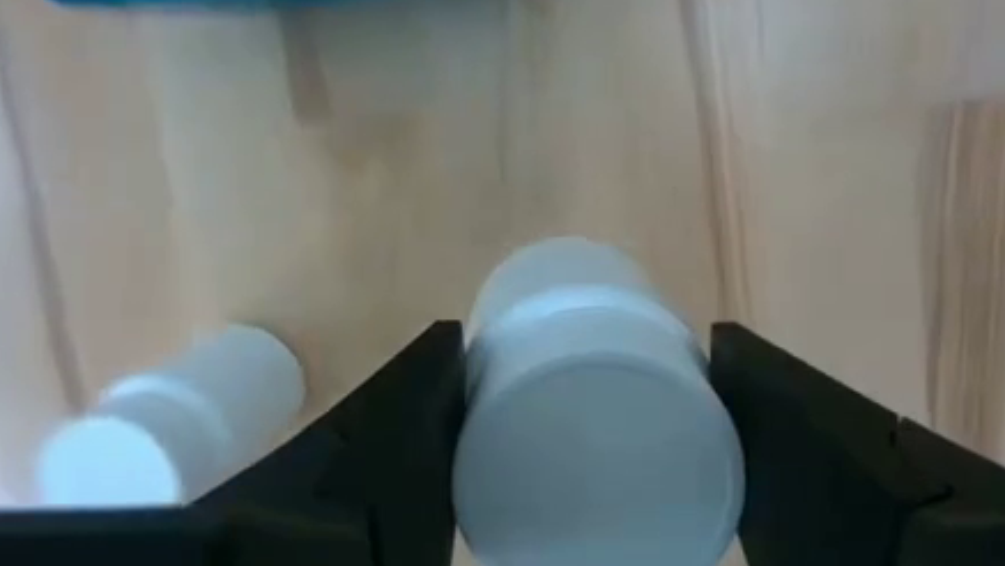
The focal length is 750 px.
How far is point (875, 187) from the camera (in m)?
0.208
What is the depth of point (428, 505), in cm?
8.0
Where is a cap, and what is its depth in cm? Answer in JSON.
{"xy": [582, 297], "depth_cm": 10.4}
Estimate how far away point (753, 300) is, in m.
0.216
